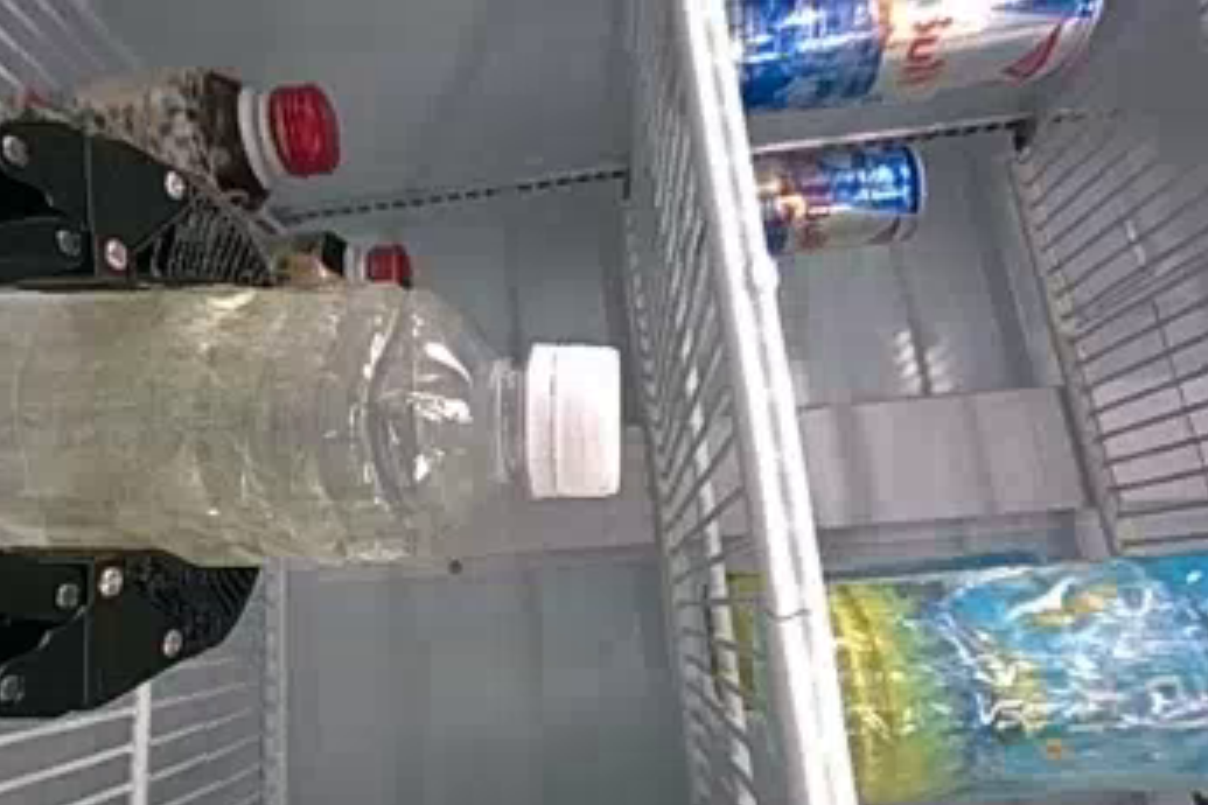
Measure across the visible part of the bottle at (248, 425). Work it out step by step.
Physical span: about 5.3 cm
Endpoints: (248, 292), (248, 561)
Span in the image = 561 - 292 = 269 px
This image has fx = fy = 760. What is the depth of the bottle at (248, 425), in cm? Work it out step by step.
Distance from the camera = focal length * physical span / span in the image = 760 * 5.3 / 269 = 15.0 cm
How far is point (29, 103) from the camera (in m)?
0.306
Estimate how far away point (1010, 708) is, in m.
0.207
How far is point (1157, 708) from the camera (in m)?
0.202
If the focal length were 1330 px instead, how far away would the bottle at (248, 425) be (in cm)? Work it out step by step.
Distance from the camera = focal length * physical span / span in the image = 1330 * 5.3 / 269 = 26.2 cm
